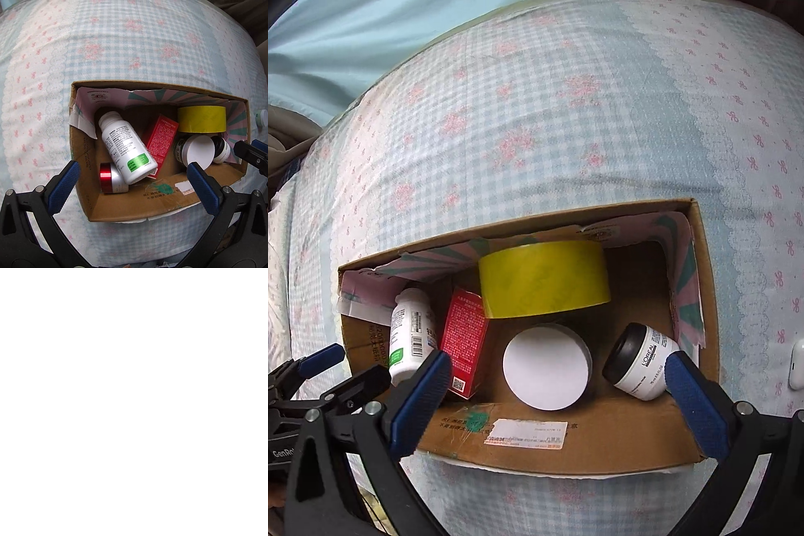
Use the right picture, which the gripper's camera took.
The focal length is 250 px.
From this photo, how wide is the yellow tape roll near [545, 284] in inches?
=> ~1.7 in.
Which of the two, the white round lid near [545, 371] or the yellow tape roll near [545, 284], is further from the camera?
=> The white round lid.
What's the straight distance from the white round lid near [545, 371] over to the black cap near [625, 353] in inches?
=> ~2.3 in.
What would the yellow tape roll near [545, 284] measure tip to tip in inches?
=> ~3.4 in.
